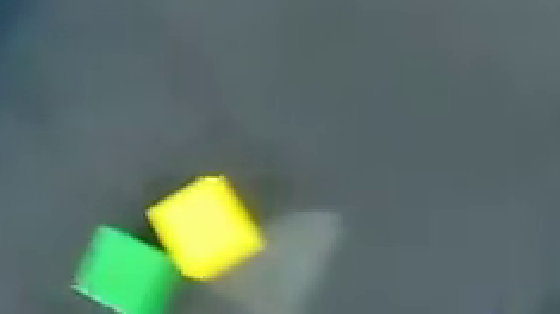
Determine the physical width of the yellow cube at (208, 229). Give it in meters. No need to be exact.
0.03
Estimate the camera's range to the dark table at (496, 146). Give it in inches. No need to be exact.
9
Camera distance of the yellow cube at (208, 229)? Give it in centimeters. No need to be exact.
19
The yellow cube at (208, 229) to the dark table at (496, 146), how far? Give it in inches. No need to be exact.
5
